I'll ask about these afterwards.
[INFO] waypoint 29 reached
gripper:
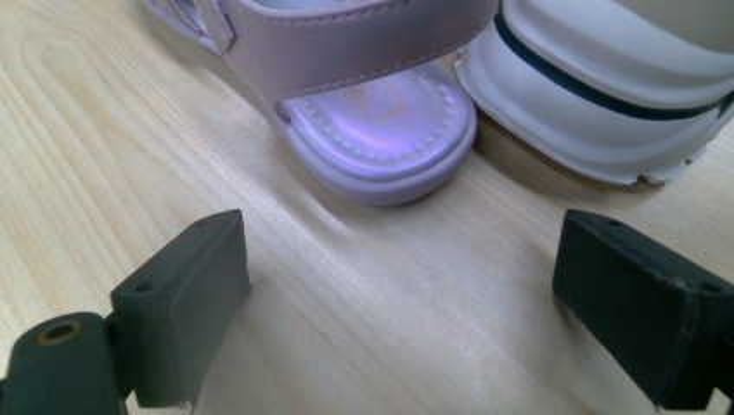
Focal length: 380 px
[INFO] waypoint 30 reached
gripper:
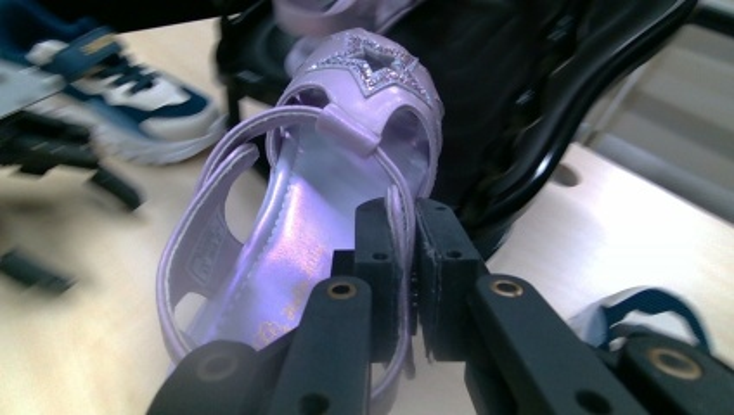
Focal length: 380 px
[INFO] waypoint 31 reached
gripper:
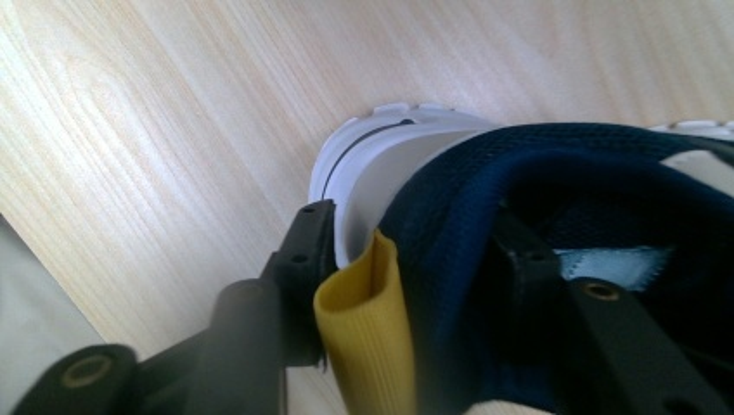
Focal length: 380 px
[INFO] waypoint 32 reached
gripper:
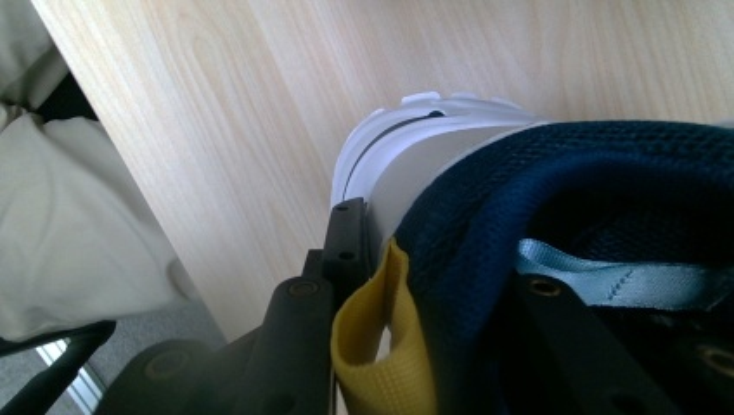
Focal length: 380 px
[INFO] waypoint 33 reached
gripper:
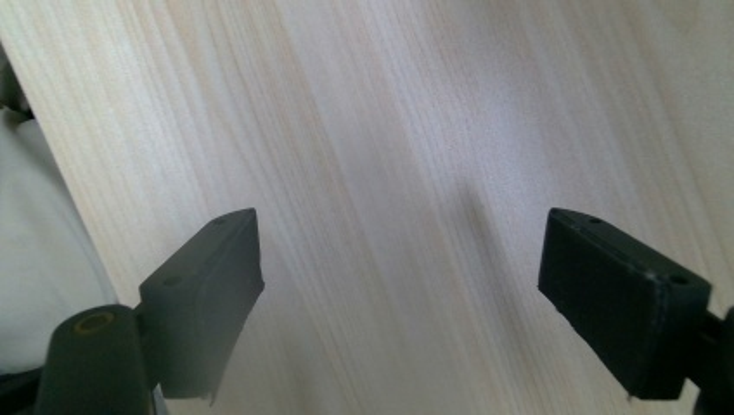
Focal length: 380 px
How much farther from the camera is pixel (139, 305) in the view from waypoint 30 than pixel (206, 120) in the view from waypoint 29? 4.8 inches
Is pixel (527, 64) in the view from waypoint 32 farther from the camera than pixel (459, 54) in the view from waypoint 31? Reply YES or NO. YES
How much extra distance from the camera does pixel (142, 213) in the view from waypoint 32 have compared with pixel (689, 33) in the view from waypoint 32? 3.5 inches
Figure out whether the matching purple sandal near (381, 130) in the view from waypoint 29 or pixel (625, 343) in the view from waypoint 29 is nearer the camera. pixel (625, 343) in the view from waypoint 29
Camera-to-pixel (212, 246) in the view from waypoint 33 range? 3.1 inches
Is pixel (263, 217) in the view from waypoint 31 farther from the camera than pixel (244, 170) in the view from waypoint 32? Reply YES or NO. NO
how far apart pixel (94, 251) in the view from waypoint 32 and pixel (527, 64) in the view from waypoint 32 13.3 inches
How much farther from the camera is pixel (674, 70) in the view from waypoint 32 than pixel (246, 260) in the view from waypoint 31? 1.5 inches
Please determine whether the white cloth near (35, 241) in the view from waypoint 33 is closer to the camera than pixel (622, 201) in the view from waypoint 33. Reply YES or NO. NO
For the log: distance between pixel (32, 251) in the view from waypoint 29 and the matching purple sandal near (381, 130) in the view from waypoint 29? 4.2 inches
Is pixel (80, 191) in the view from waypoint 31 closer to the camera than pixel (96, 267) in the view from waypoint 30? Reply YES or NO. YES
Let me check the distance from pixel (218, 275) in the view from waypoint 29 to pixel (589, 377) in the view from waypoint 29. 3.5 inches
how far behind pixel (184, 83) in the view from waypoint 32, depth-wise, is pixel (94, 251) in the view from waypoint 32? 3.3 inches
